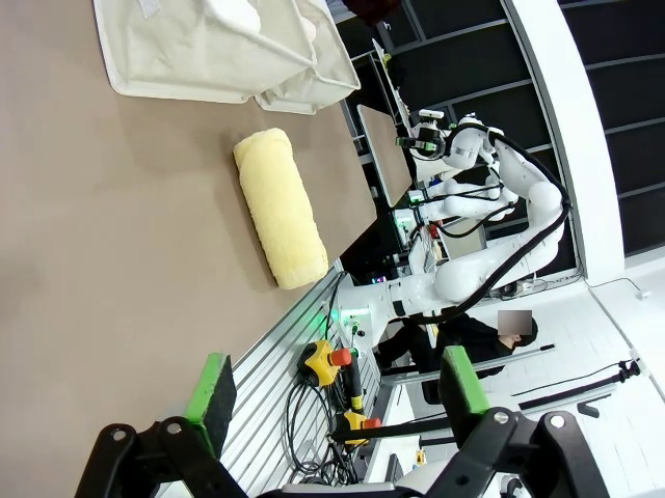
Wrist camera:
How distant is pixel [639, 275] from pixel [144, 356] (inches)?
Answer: 223.9 inches
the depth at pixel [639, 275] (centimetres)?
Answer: 392.4 centimetres
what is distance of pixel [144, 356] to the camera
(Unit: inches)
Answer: 11.4 inches
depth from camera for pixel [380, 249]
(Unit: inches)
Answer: 78.9 inches
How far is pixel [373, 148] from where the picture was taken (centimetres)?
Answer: 188.8 centimetres
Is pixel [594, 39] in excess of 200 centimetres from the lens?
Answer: yes
